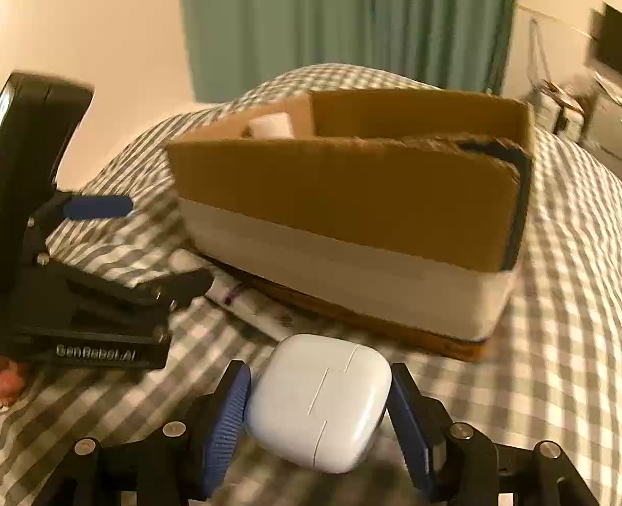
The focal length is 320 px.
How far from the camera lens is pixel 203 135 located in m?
0.20

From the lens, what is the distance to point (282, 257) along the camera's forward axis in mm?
181

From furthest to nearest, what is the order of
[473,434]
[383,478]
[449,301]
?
[449,301]
[383,478]
[473,434]

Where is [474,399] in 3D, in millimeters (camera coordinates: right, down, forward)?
(76, 66, 121)

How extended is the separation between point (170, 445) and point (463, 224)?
124 millimetres

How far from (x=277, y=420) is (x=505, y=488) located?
7.6 centimetres

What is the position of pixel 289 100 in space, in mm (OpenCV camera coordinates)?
(-20, -141, 269)

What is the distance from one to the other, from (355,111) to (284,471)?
0.964 ft

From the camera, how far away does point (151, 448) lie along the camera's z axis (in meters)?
0.06

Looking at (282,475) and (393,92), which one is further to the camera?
(393,92)

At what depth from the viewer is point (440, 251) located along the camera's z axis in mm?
124

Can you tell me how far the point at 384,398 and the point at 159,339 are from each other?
8.9 centimetres

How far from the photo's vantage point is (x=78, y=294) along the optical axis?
0.11 m

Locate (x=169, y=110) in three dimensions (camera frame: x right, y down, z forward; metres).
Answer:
(-0.412, -0.427, 0.800)

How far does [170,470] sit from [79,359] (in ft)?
0.23

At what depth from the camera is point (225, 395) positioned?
0.09 metres

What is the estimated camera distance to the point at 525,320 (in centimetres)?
15.5

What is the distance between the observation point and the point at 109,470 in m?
0.06

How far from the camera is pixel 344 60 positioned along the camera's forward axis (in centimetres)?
163.1

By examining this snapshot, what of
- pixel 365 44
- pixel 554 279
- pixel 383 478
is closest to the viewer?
pixel 383 478

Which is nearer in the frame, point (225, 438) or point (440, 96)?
point (225, 438)

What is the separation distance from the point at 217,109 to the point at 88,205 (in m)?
0.49

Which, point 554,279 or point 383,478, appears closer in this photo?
point 383,478
